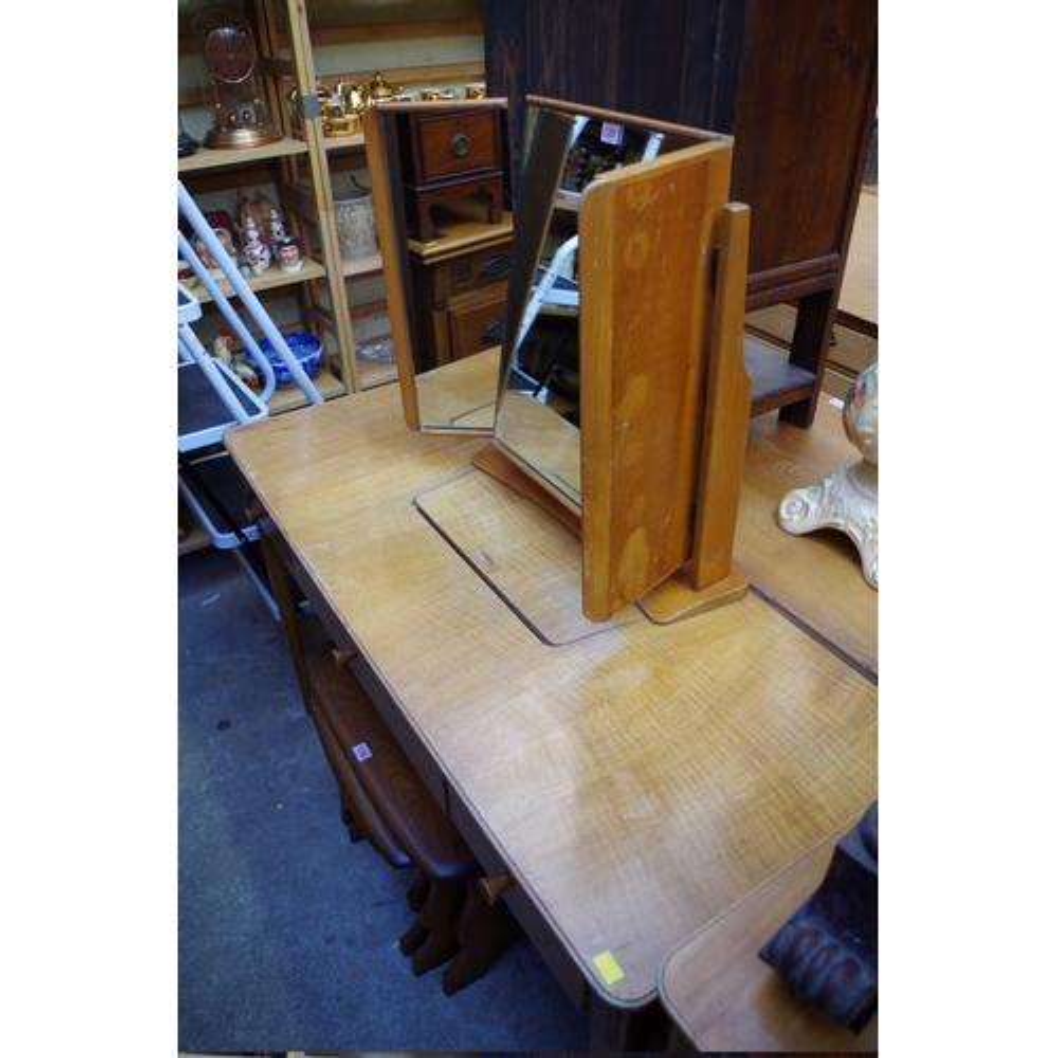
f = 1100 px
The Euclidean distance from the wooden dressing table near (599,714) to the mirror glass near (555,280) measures 0.58 metres.
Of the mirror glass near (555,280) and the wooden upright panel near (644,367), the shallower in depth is the wooden upright panel.
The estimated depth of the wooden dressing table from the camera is 1.30 metres.
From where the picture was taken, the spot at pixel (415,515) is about 1.63 metres away.
